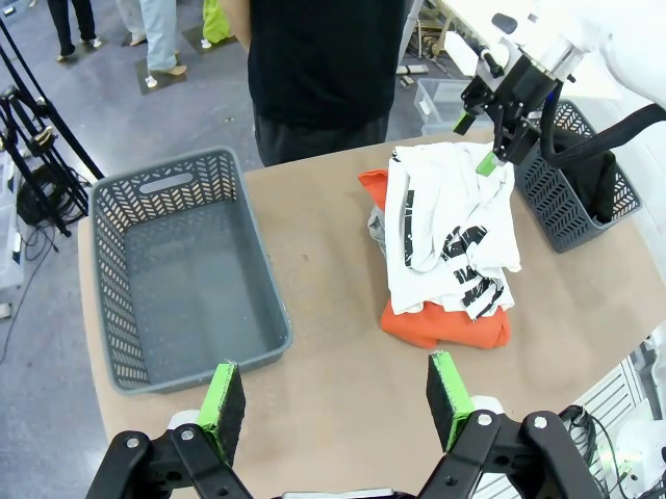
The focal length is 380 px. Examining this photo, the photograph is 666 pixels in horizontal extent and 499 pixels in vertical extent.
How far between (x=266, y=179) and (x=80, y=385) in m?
1.227

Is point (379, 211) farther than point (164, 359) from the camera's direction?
Yes

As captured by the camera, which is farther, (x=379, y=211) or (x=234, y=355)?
(x=379, y=211)

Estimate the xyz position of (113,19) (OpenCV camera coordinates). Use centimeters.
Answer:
(-172.7, -183.2, 220.3)

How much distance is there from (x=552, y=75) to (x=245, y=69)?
2.038m

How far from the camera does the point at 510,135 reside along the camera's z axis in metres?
0.425

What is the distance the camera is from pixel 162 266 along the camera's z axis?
0.550m

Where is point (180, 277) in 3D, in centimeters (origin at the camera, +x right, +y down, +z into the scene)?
(-23.4, 4.1, 54.8)

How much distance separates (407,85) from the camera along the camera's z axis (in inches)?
82.58

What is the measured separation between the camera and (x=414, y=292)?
488mm

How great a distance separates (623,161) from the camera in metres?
1.511

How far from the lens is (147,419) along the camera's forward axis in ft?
1.490

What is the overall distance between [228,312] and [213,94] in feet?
5.775

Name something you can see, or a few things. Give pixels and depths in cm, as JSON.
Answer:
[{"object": "empty grey basket", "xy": [177, 265], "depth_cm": 55.5}]

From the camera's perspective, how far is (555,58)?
34.1cm

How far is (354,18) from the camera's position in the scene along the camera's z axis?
1.974 feet

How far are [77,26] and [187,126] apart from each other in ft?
5.858

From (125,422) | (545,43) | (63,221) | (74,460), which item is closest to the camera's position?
(545,43)
